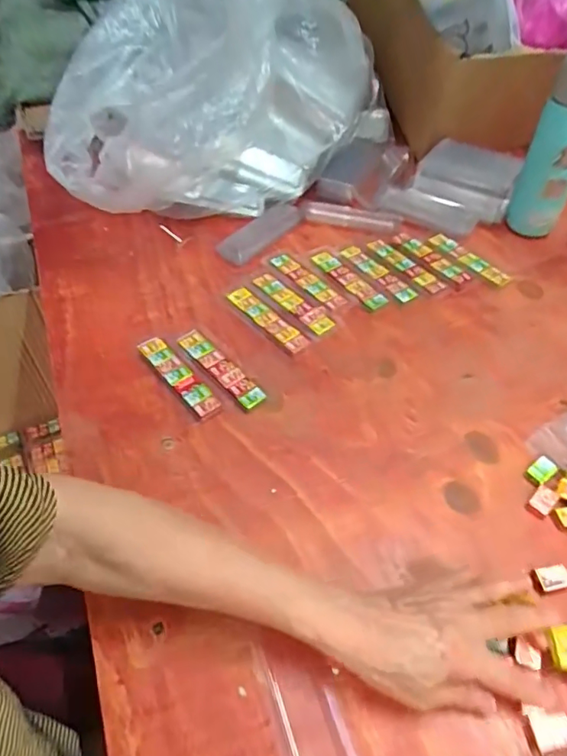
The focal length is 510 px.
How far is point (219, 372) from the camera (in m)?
0.52
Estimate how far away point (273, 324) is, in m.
0.57
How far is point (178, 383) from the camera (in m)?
0.51
